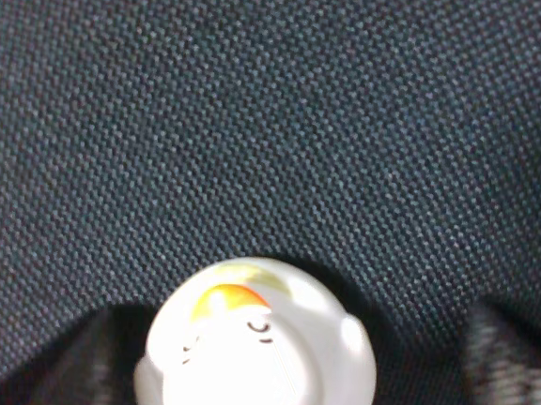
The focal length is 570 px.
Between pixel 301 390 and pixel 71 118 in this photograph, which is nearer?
pixel 301 390

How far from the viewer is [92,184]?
12.0 centimetres

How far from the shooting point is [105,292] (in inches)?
4.94

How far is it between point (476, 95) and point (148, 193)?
7.0 centimetres

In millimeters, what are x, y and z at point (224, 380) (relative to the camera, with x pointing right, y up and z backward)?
(-8, -29, -95)

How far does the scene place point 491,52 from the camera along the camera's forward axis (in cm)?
11.4

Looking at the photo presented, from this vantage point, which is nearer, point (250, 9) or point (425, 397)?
point (250, 9)

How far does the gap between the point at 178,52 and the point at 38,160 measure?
3.6cm

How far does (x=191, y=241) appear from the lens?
0.404ft

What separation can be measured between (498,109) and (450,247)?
0.031 metres

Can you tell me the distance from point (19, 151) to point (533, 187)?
4.21 inches

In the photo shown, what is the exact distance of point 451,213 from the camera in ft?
0.401

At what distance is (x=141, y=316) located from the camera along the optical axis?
5.00 inches

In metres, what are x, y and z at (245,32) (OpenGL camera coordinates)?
(-0.005, 0.034, -0.113)

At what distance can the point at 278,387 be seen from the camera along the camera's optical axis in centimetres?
9.4

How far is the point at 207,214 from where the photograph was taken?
0.122 m

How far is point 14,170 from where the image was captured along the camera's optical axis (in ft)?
0.389

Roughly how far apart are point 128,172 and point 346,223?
4.7cm

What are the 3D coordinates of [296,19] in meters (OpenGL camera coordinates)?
(0.005, 0.036, -0.112)

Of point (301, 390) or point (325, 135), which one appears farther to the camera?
point (325, 135)
